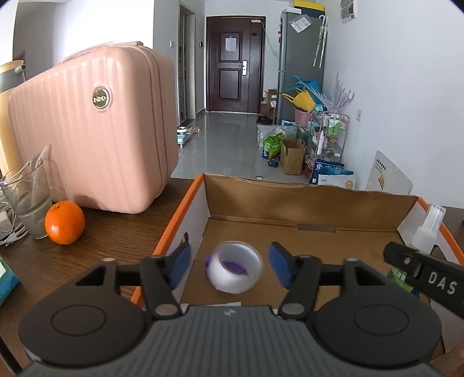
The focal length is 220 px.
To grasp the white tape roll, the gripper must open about 5 cm.
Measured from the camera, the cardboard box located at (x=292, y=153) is 193 cm away.
